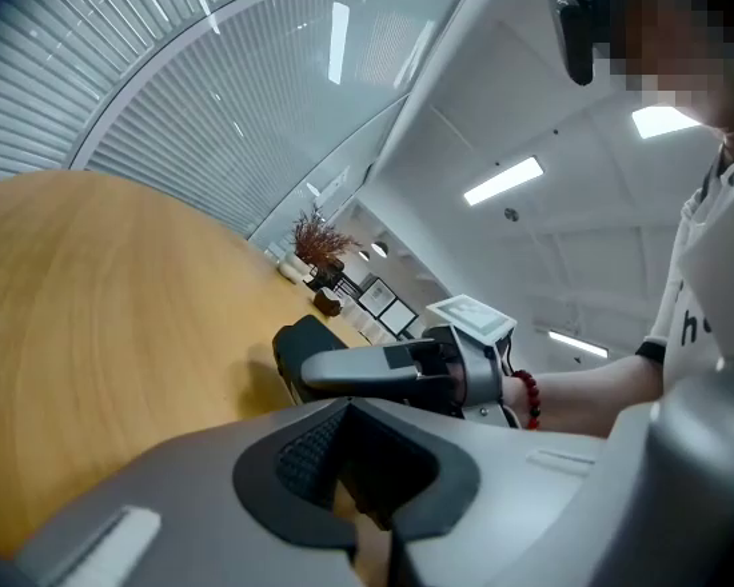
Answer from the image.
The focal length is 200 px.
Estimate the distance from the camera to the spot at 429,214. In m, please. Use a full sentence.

Looking through the camera, the spot at 429,214 is about 3.65 m away.

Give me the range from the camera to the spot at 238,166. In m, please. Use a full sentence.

The picture puts the spot at 238,166 at a depth of 0.64 m.

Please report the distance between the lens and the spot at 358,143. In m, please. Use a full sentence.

Relative to the camera, the spot at 358,143 sits at a depth of 1.55 m.

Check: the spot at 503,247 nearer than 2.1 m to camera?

No.

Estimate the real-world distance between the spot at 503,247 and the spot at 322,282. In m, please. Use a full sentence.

distance from the spot at 503,247 to the spot at 322,282 is roughly 3.67 m

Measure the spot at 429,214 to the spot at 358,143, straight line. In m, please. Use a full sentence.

The spot at 358,143 lies at a distance from the spot at 429,214 of about 2.45 m.

